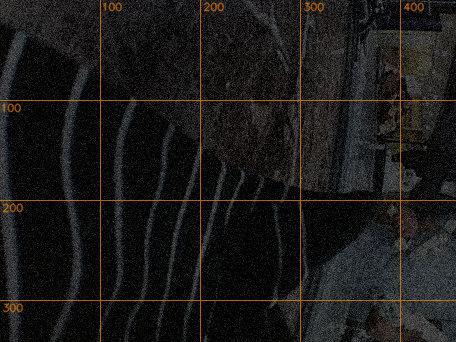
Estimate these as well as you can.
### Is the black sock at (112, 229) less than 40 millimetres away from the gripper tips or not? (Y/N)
N

